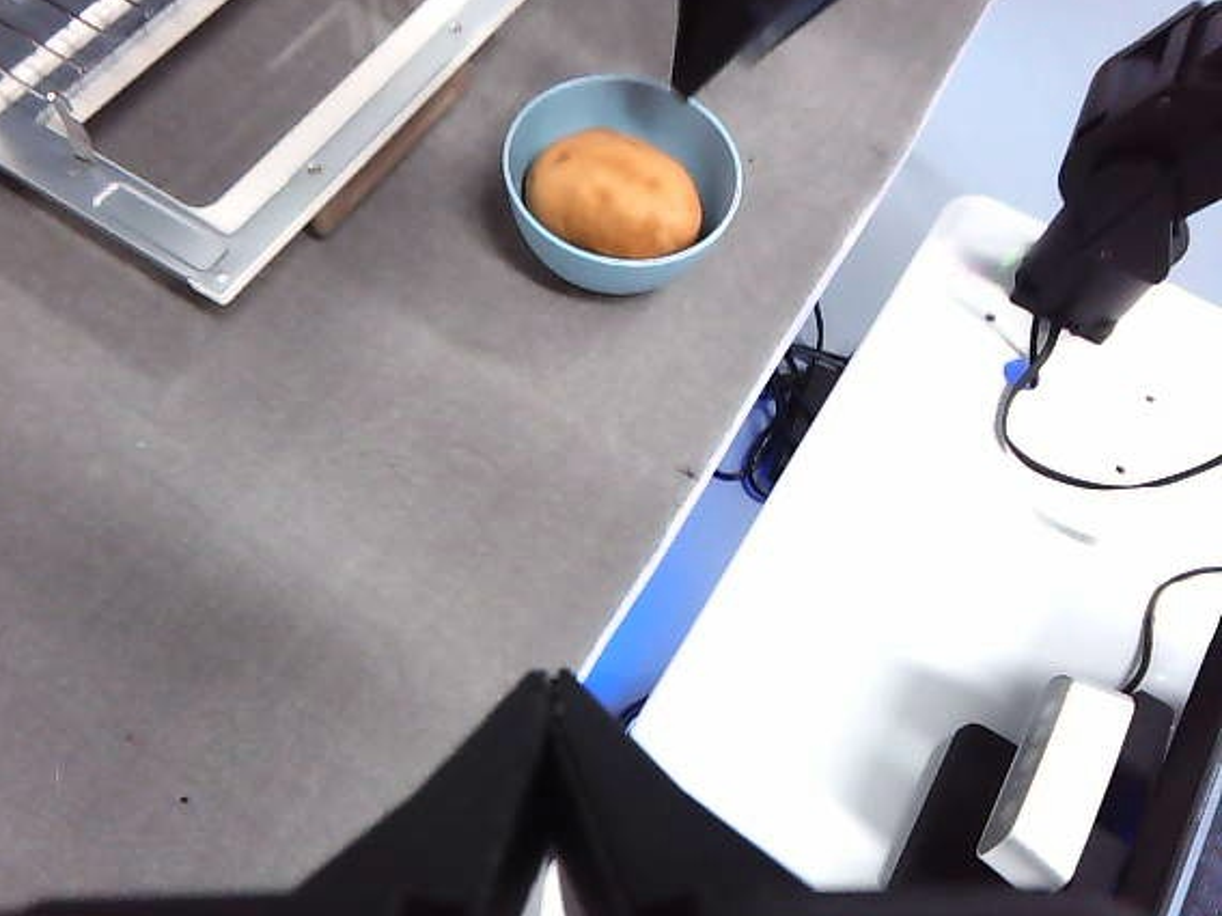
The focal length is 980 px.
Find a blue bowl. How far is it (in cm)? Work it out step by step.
Pixel: (641, 106)
Edges: (525, 241), (711, 116)
Apparent size = √((711 − 525)² + (241 − 116)²) = 224 px
Real size ≈ 11.9 cm
Distance from the camera = focal length × real size ÷ apparent size = 980 × 11.9 ÷ 224 = 52.1 cm
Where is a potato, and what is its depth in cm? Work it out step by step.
Pixel: (606, 190)
Edges: (530, 166), (702, 224)
Apparent size = √((702 − 530)² + (224 − 166)²) = 182 px
Real size ≈ 9.2 cm
Distance from the camera = focal length × real size ÷ apparent size = 980 × 9.2 ÷ 182 = 49.5 cm
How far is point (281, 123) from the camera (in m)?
0.549
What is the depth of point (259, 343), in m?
0.493
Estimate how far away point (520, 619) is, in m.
0.446
